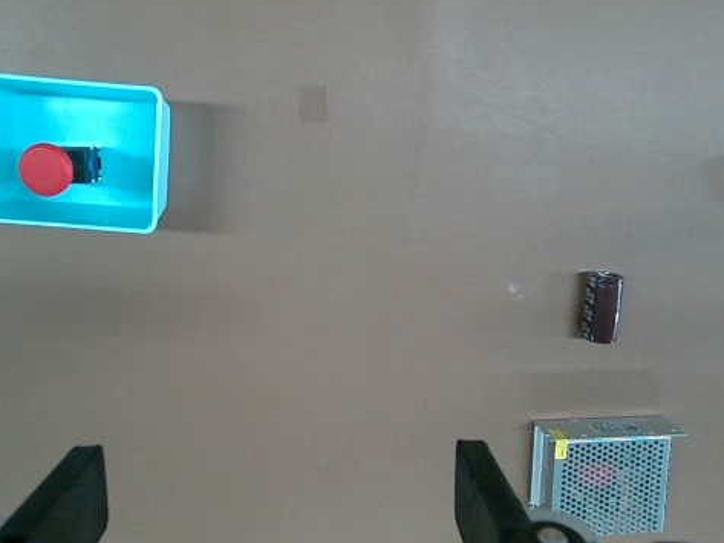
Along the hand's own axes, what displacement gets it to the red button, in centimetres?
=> left by 19, then up by 8, then forward by 27
